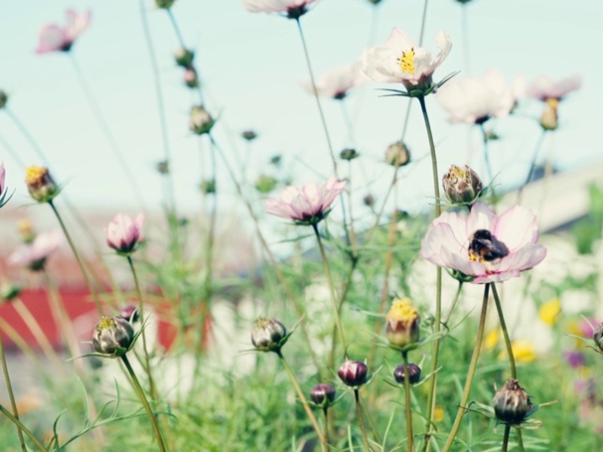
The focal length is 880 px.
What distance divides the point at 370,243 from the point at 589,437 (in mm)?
453

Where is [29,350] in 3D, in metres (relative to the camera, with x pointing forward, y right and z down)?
(1.20, -0.37, 0.17)

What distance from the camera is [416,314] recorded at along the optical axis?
0.56m

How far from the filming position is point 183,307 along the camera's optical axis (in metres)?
1.17

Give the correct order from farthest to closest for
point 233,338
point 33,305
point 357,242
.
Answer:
point 33,305, point 233,338, point 357,242

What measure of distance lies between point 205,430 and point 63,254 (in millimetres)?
9050

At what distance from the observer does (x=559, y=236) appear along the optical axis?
1.38 meters

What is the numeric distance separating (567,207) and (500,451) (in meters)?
4.57

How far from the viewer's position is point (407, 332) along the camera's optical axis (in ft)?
1.82

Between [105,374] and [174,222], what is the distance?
27cm

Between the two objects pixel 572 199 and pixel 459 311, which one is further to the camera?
pixel 572 199

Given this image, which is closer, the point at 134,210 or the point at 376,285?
the point at 376,285

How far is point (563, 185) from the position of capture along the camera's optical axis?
5.64 metres

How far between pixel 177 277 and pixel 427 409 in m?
0.50

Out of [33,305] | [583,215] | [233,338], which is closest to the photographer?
[233,338]

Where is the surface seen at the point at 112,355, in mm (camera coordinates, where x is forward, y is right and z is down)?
(559, -119, 81)

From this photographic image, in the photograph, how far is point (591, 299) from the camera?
2.38 metres

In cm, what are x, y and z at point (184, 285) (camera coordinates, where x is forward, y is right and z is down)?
(117, -15, 8)

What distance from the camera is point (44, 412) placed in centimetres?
216

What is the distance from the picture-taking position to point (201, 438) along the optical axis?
0.94 metres

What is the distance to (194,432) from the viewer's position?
926 millimetres

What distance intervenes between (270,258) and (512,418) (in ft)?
1.65
